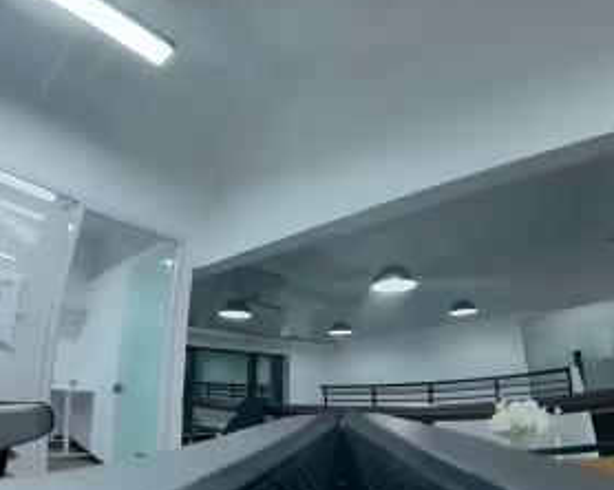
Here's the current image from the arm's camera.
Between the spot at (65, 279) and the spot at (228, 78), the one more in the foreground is the spot at (65, 279).
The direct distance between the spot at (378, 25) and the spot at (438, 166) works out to 5.0 feet.
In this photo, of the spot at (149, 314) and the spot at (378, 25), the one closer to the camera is the spot at (378, 25).
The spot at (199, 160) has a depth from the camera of 11.3 feet.
